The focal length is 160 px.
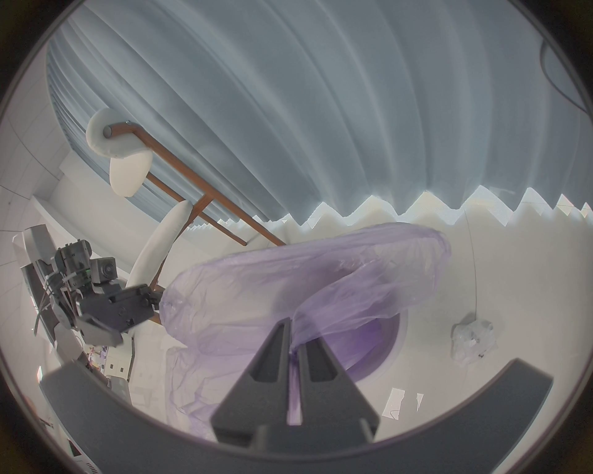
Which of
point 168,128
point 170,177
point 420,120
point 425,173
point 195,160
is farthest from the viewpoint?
point 170,177

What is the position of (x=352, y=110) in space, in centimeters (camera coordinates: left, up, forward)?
(-13.9, 30.6, 31.4)

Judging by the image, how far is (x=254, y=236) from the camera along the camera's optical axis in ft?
2.961

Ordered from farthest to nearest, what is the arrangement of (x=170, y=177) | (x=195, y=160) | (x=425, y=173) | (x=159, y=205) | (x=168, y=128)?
(x=159, y=205) > (x=170, y=177) > (x=195, y=160) > (x=168, y=128) > (x=425, y=173)

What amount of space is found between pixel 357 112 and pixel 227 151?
1.481 ft

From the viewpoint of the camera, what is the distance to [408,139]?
0.279 m

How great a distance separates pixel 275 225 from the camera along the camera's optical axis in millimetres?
854

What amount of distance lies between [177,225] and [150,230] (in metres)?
2.859

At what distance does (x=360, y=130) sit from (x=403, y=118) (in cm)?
12.3

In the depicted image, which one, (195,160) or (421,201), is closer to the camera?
(421,201)

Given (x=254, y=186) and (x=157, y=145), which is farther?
(x=254, y=186)

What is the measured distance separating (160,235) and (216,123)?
1.104 ft

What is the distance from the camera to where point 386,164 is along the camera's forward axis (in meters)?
0.372

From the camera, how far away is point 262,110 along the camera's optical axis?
0.390 meters

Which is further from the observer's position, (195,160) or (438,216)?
(195,160)

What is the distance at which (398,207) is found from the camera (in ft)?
1.445

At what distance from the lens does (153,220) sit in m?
2.218

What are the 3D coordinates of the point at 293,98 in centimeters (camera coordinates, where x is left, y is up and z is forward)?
(0.2, 31.8, 29.8)

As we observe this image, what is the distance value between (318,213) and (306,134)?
15.15 inches

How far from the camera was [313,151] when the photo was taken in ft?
1.322

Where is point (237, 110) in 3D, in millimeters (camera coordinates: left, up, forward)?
(160, 358, 368)

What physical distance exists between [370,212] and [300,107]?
0.415m

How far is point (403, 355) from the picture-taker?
0.915ft
